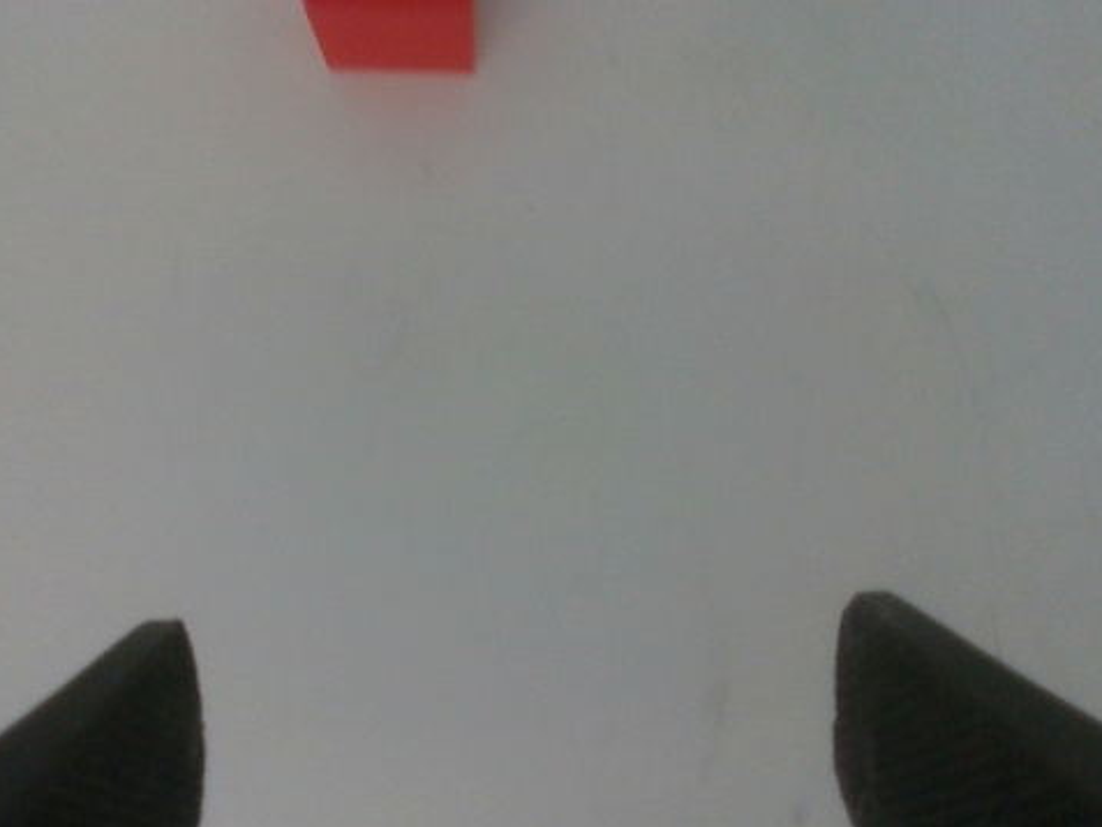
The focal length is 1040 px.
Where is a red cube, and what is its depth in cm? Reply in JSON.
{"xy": [377, 33], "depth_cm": 32.4}
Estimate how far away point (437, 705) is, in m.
0.345
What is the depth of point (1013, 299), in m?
0.350
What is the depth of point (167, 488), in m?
0.348
